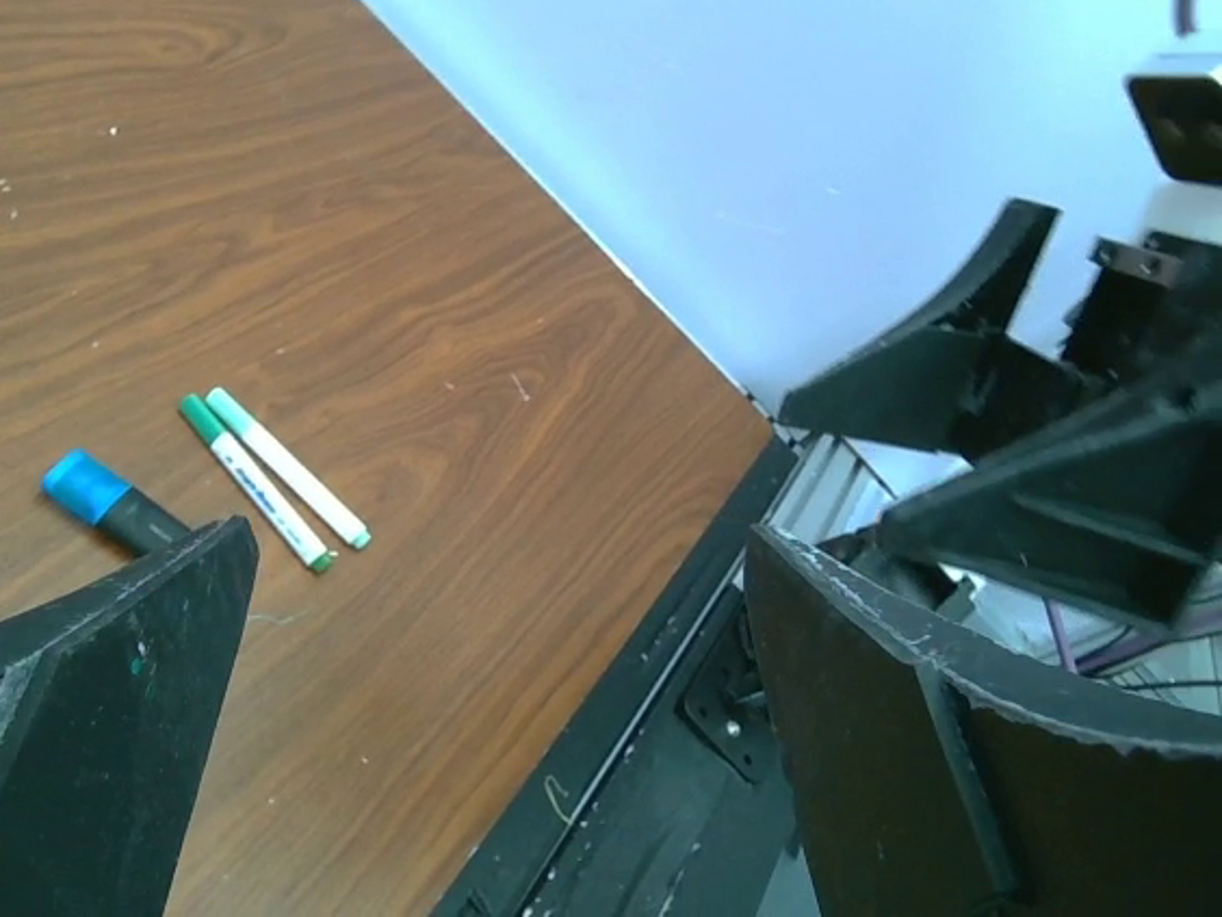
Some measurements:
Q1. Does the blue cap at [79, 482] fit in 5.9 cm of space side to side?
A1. yes

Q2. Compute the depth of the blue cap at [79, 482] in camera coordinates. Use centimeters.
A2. 39.9 cm

